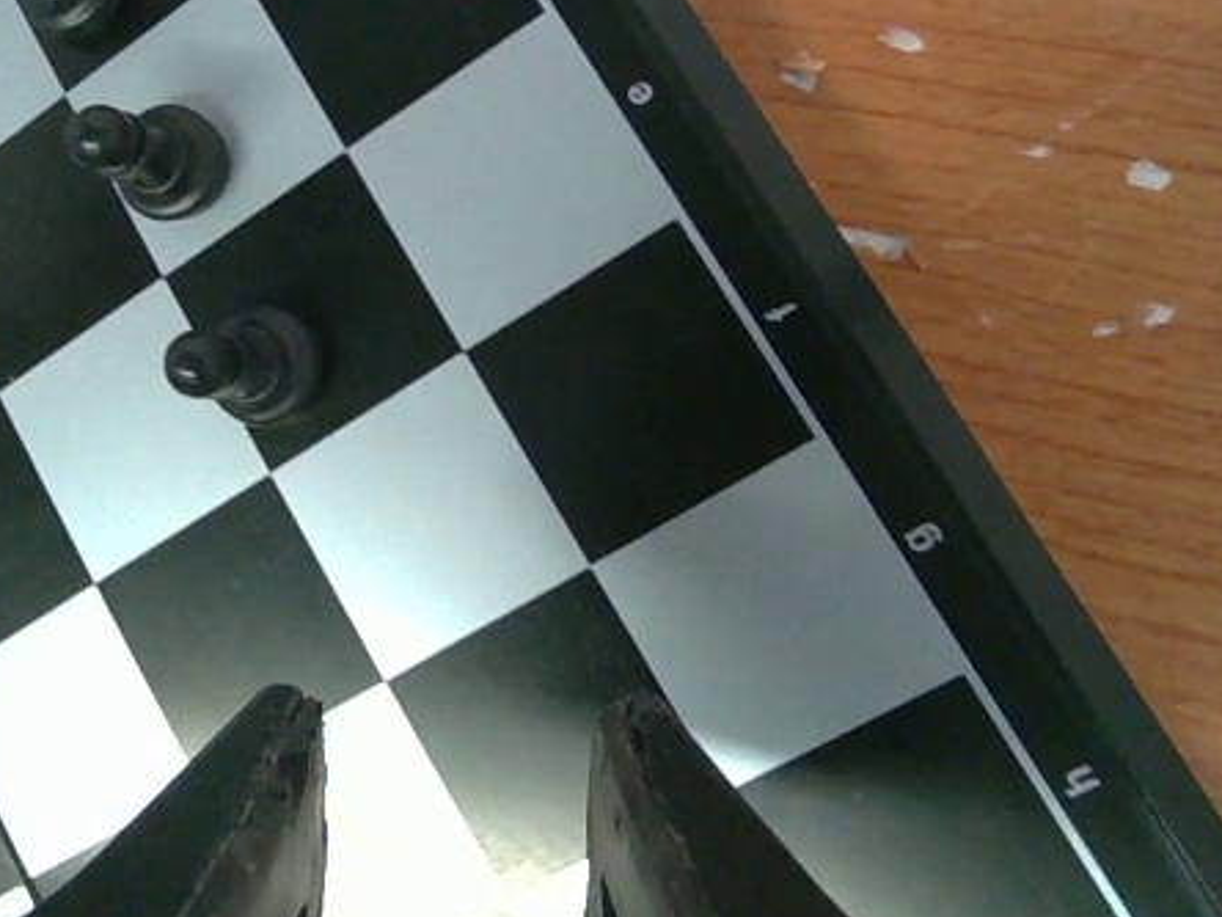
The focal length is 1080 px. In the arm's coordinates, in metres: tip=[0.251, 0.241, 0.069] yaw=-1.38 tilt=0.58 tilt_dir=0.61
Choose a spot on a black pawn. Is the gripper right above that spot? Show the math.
Black pawn: at (254, 362)
Spot straight below the gripper: (557, 639)
Offset right in the image: about -0.035 m
Offset up in the image: about 0.035 m
Image right, in the arm's axes = (cos(yaw), sin(yaw)) = (cos(-1.38), sin(-1.38)) = (0.190, -0.982)
Image up, in the arm's axes = (-sin(yaw), cos(yaw)) = (0.982, 0.190)
Move = offset right * image right + offset up * image up = -0.035 * (0.190, -0.982) + 0.035 * (0.982, 0.190) = (0.028, 0.041) m
New position = tip + move = (0.251, 0.241) + (0.028, 0.041) = (0.279, 0.282) m
Length of the move = sqrt(0.028^2 + 0.041^2) = 0.050 m
Lined up (within 0.02 m)? 0.050 >= 0.02, so no
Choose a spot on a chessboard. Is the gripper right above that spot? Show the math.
Chessboard: at (628, 441)
Spot straight below the gripper: (557, 639)
Offset right in the image: about 0.009 m
Offset up in the image: about 0.025 m
Image right, in the arm's axes = (cos(yaw), sin(yaw)) = (cos(-1.38), sin(-1.38)) = (0.190, -0.982)
Image up, in the arm's axes = (-sin(yaw), cos(yaw)) = (0.982, 0.190)
Move = offset right * image right + offset up * image up = 0.009 * (0.190, -0.982) + 0.025 * (0.982, 0.190) = (0.026, -0.004) m
New position = tip + move = (0.251, 0.241) + (0.026, -0.004) = (0.277, 0.237) m
Length of the move = sqrt(0.026^2 + (-0.004)^2) = 0.026 m
Lined up (within 0.02 m)? 0.026 >= 0.02, so no
